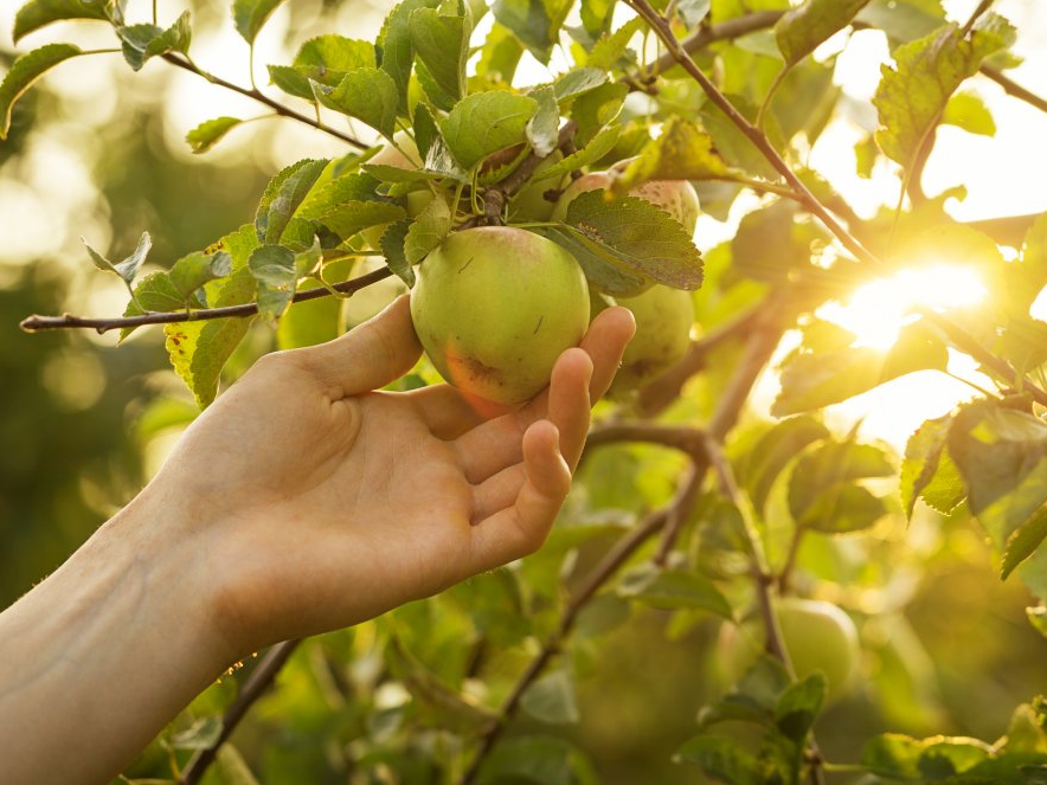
Estimate the green apple @ [499, 313]'s real width, not how big it looks in the image.
About 2.6 inches
Straight-line distance, the thin twig @ [198, 311] to the green apple @ [499, 313]?
About 4.2 inches
Work out how long the thin twig @ [198, 311] is.
About 5.2 inches
